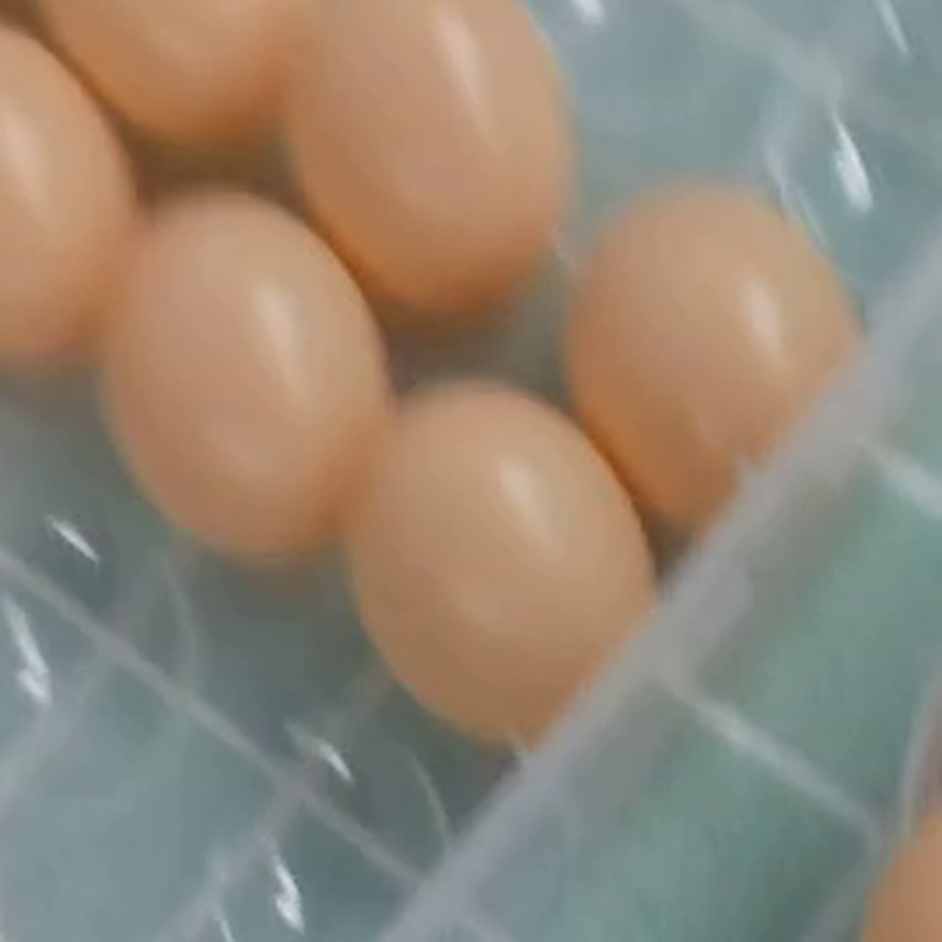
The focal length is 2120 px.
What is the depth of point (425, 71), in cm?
31.6
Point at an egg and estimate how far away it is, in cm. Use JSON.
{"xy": [502, 562], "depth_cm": 29.0}
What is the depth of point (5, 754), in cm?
34.5
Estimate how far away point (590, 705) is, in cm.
27.3
